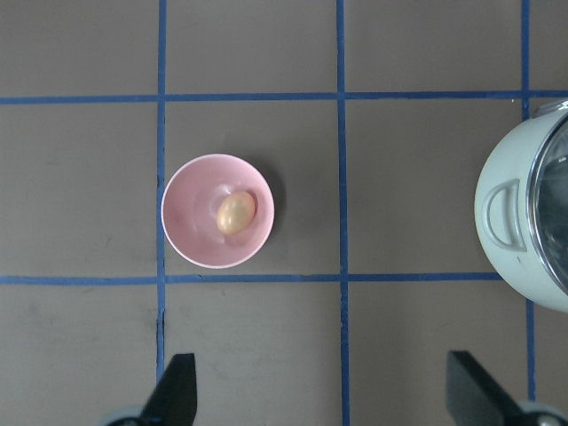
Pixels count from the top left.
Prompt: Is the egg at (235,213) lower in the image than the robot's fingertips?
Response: No.

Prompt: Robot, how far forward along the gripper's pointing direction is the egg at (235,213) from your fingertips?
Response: ~31.8 centimeters.

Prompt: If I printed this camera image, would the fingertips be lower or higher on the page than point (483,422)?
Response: Higher.

